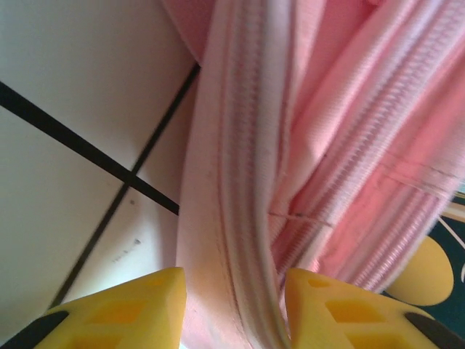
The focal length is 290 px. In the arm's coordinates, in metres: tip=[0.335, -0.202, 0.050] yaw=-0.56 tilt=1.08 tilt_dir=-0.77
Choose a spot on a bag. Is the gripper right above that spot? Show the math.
Bag: pixel (325, 165)
Where the gripper would land: (235, 280)
Offset right in the image ≈ 0.042 m
Offset up in the image ≈ 0.025 m
Image right, in the arm's axes = (cos(yaw), sin(yaw)) = (cos(-0.56), sin(-0.56)) = (0.847, -0.531)
Image up, in the arm's axes = (-sin(yaw), cos(yaw)) = (0.531, 0.847)
Move = offset right × image right + offset up × image up = 0.042 × (0.847, -0.531) + 0.025 × (0.531, 0.847) = (0.049, -0.001) m
New position = tip + move = (0.335, -0.202) + (0.049, -0.001) = (0.384, -0.203) m
Distance to move = √(0.049² + (-0.001)²) = 0.049 m
Lined up (within 0.02 m)? 0.049 ≥ 0.02, so no
